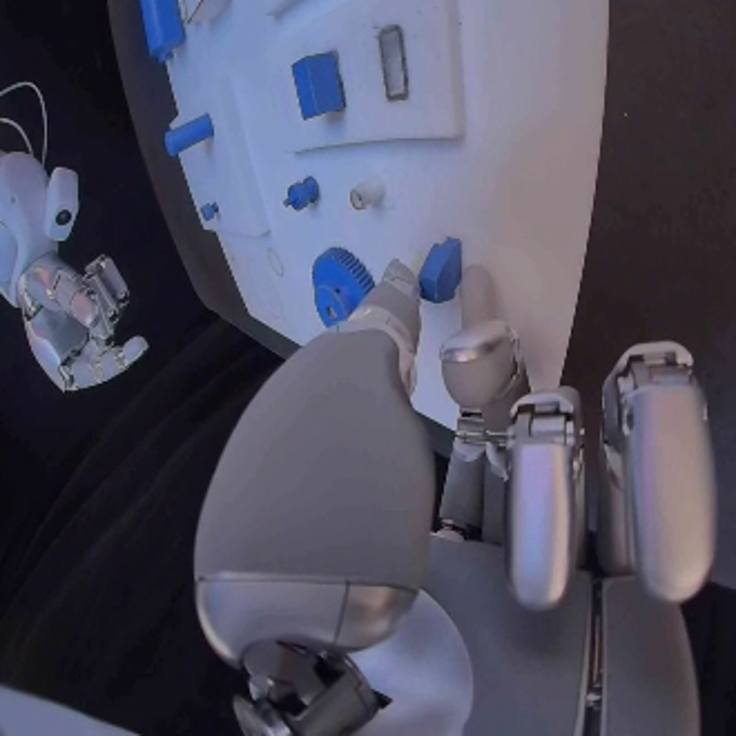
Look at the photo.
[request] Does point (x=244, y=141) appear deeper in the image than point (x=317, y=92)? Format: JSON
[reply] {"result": true}
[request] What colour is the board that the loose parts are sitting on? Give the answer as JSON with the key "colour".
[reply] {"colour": "white"}
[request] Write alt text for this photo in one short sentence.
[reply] A metallic robot hand reaches towards small parts on a board, with another robot hand off to the left.
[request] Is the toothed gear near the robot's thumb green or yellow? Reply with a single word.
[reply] Neither
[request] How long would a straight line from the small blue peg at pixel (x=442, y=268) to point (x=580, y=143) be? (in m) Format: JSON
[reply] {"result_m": 0.070}
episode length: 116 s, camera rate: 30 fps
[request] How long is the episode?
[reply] 116 seconds
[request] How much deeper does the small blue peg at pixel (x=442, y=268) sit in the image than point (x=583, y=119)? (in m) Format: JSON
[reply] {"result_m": 0.057}
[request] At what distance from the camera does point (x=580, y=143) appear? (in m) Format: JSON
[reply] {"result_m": 0.076}
